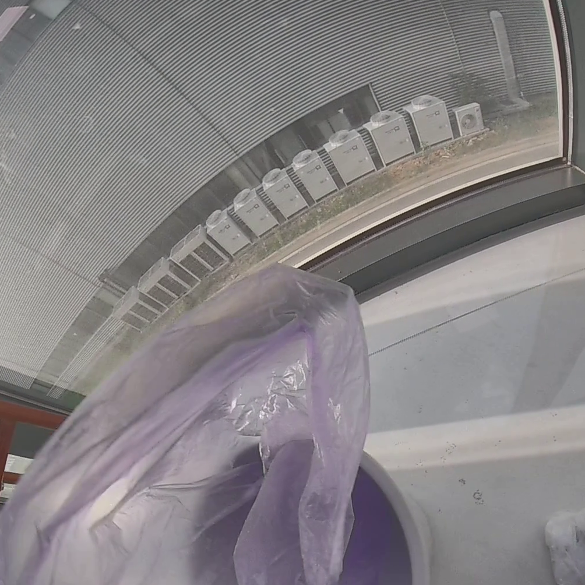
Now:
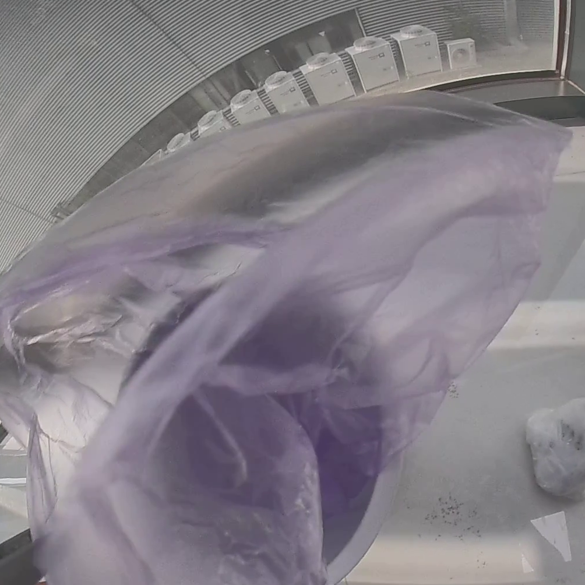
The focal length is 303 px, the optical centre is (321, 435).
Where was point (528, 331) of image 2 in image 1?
[546, 438]
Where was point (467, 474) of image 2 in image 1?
[491, 573]
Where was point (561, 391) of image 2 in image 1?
[578, 493]
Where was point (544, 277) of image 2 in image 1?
[560, 383]
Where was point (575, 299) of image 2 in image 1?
out of view
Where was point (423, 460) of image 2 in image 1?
[452, 561]
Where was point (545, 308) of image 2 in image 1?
[562, 414]
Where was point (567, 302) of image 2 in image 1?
[582, 405]
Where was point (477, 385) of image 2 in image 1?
[500, 492]
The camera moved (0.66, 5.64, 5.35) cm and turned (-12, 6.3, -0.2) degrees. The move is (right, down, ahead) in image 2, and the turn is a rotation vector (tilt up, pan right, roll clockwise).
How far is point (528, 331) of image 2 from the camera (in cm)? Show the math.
In image 1: (546, 438)
Lens distortion: too large to triangulate
Depth by eye ≈ 31.4 cm
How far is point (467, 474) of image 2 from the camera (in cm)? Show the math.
In image 1: (491, 573)
Lens distortion: too large to triangulate
Depth by eye ≈ 33.3 cm
